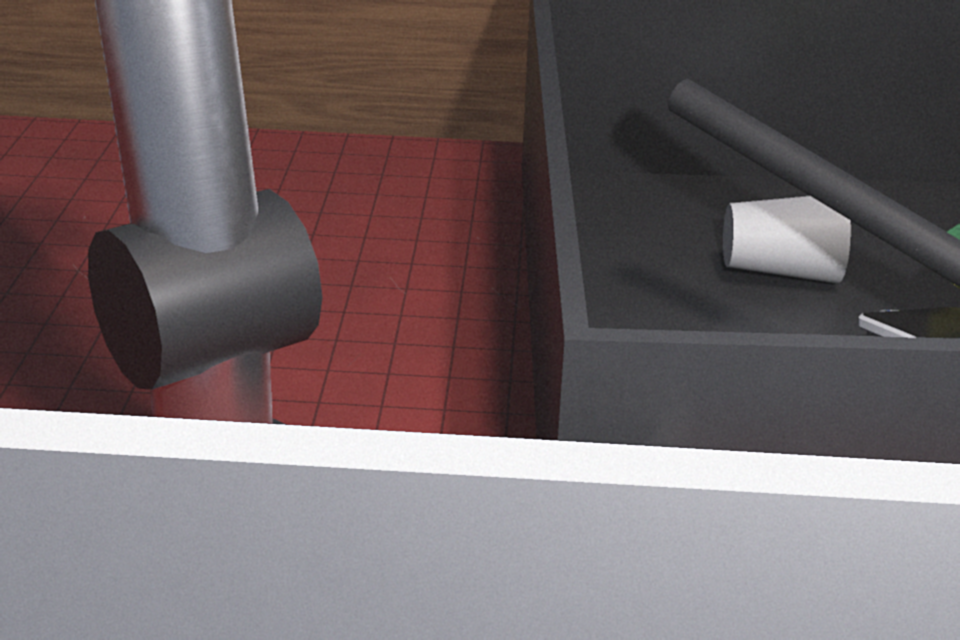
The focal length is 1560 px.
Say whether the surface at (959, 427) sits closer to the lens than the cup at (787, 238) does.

yes

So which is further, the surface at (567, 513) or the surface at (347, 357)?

surface at (347, 357)

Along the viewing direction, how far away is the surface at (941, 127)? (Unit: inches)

52.2

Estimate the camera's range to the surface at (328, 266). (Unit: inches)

46.5

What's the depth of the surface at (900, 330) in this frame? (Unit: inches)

36.5

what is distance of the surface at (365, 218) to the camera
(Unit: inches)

49.5

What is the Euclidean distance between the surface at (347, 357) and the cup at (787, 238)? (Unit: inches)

13.2

